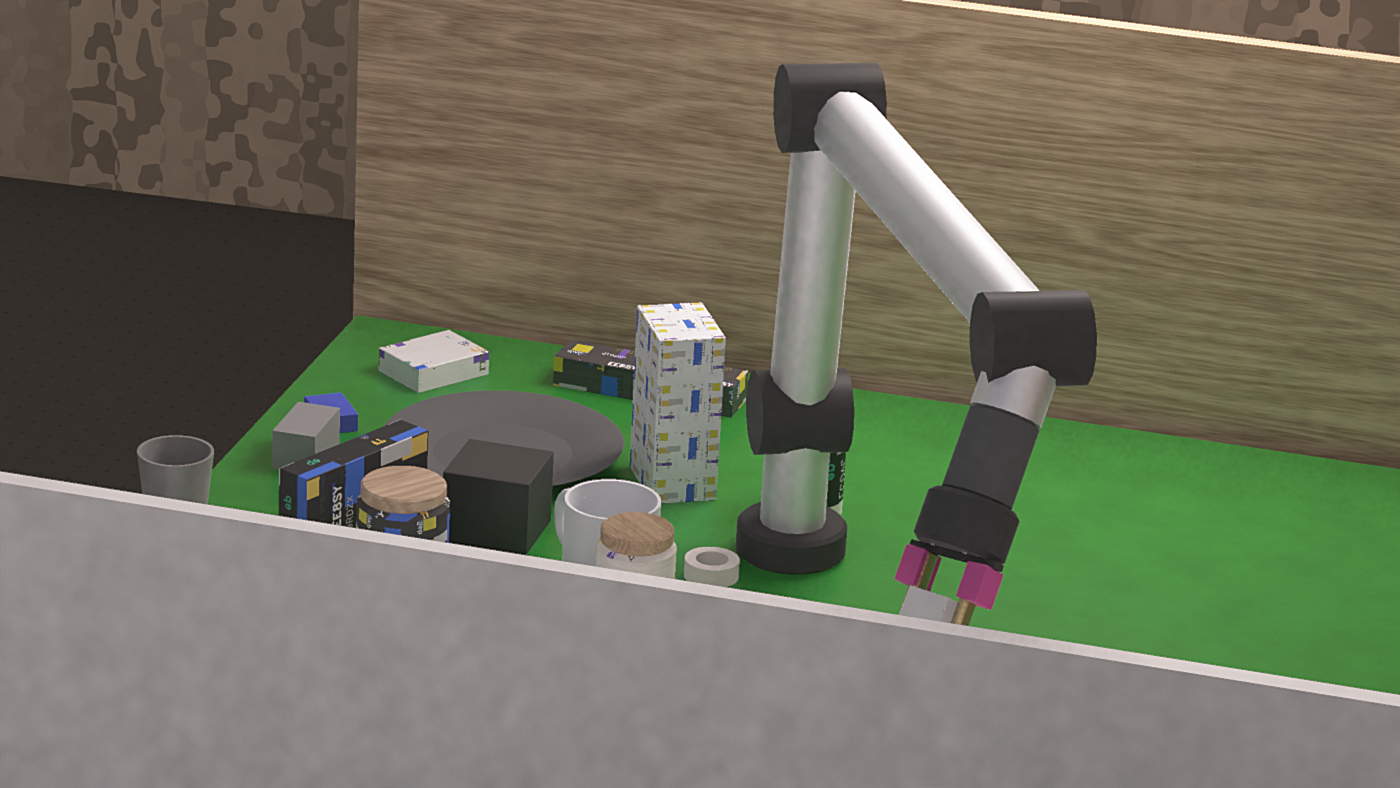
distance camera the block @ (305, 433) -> 4.04 m
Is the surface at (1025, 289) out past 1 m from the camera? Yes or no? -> yes
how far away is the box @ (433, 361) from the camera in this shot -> 4.26 m
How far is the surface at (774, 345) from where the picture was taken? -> 3.83 m
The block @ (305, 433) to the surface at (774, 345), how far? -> 0.52 m
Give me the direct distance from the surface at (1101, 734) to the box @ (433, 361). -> 1.22 m
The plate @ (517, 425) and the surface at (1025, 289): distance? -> 0.90 m
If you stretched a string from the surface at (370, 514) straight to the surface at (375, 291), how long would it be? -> 0.72 m
